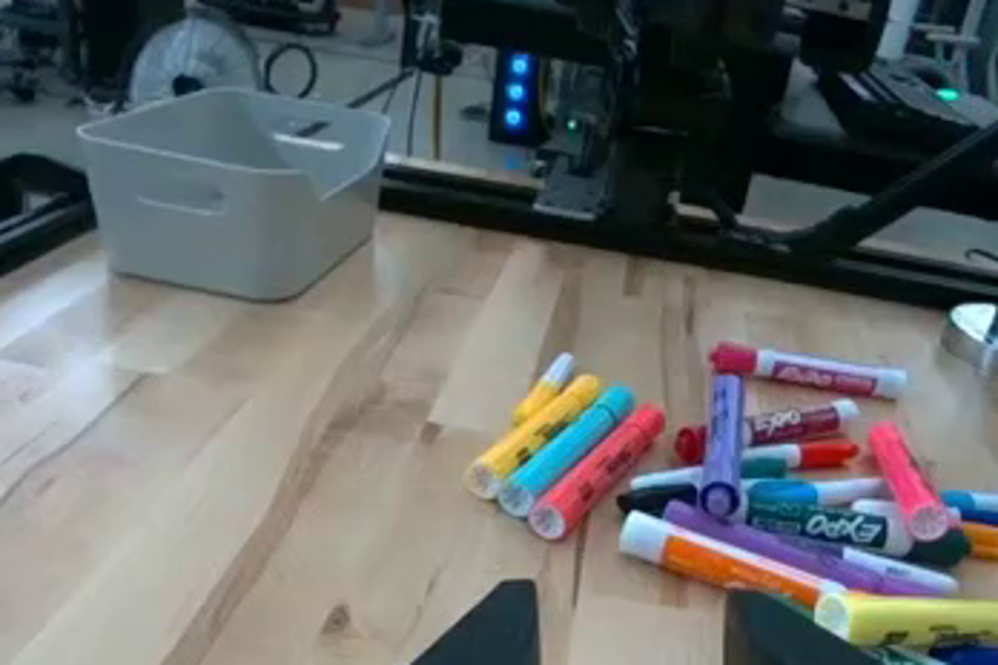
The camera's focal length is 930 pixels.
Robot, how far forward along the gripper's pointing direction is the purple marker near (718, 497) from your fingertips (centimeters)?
28.2

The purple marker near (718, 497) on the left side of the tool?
Nope

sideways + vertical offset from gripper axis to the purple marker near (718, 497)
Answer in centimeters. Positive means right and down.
(5.9, 9.7)

